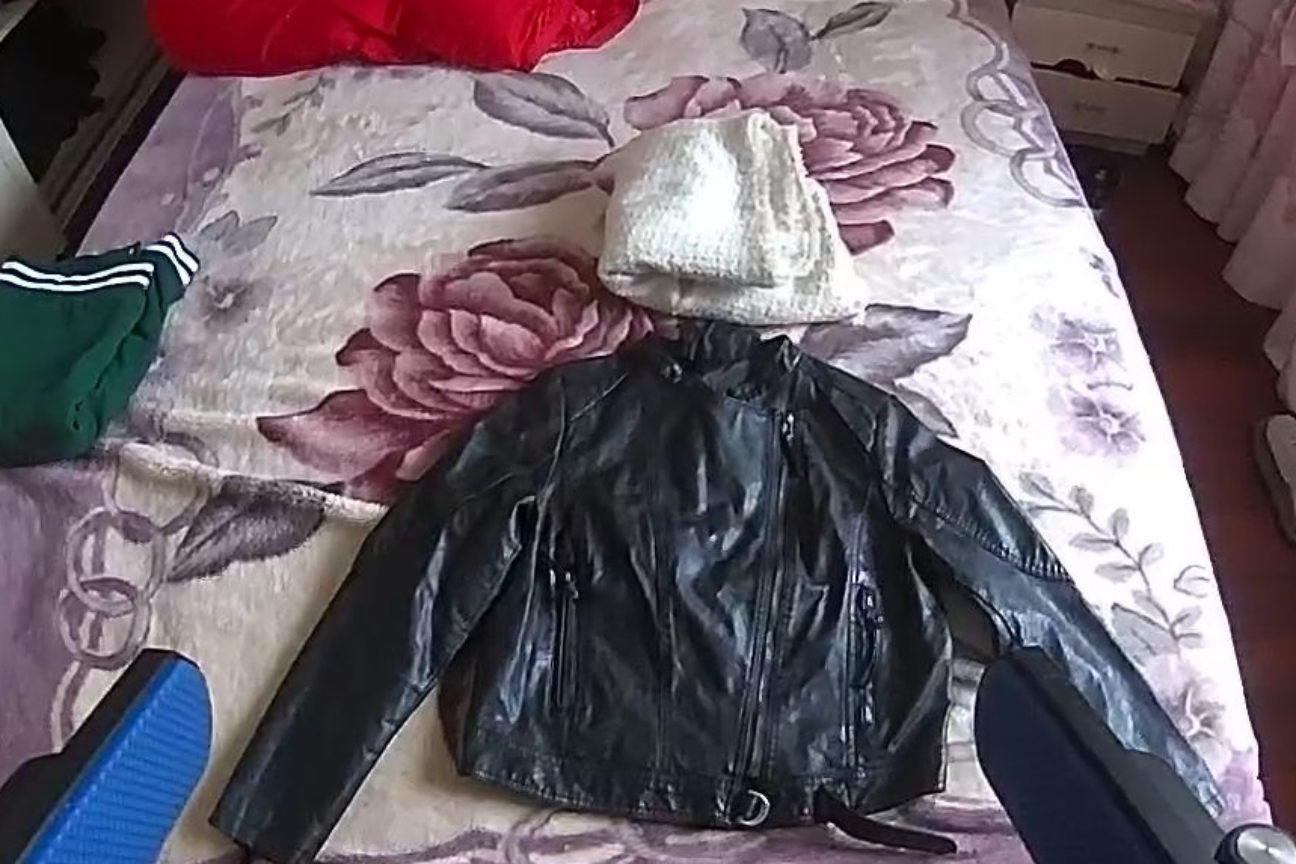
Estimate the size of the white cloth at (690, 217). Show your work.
True size ≈ 25.3 cm
Opposite edges: (607, 217), (833, 217)
Size in the image = 833 − 607 = 226 px
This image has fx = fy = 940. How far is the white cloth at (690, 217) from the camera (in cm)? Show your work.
Depth = focal length × true size ÷ size in the image = 940 × 25.3 ÷ 226 = 105.2 cm
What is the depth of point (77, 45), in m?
2.124
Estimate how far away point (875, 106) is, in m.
1.350
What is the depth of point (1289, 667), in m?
1.127
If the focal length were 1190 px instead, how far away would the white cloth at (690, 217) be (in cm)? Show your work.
Depth = focal length × true size ÷ size in the image = 1190 × 25.3 ÷ 226 = 133.2 cm
